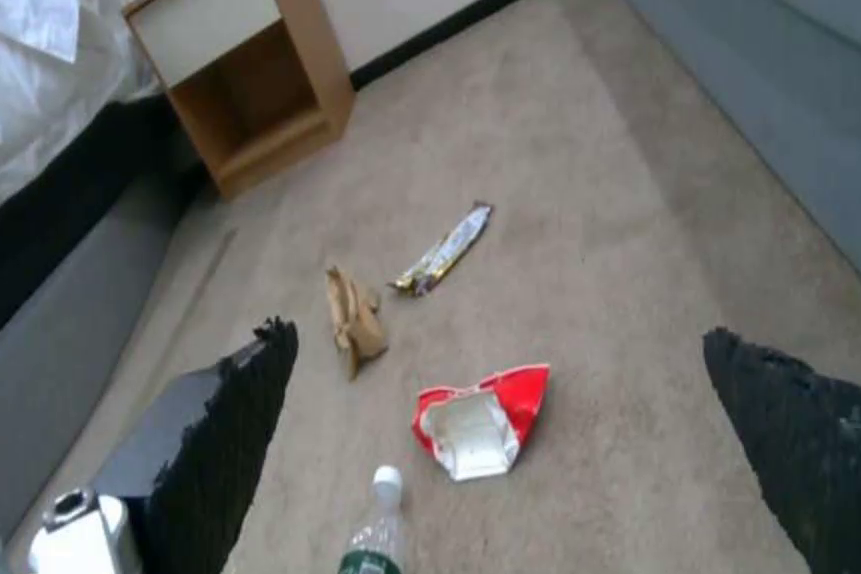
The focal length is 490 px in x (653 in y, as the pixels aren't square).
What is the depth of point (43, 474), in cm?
87.7
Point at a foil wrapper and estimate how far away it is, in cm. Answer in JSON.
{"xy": [445, 250], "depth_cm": 79.1}
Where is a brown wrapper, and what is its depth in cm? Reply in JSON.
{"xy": [355, 313], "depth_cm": 73.8}
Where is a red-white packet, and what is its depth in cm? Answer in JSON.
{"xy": [481, 425], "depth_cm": 50.9}
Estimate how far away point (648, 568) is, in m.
0.402
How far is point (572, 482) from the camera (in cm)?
47.5
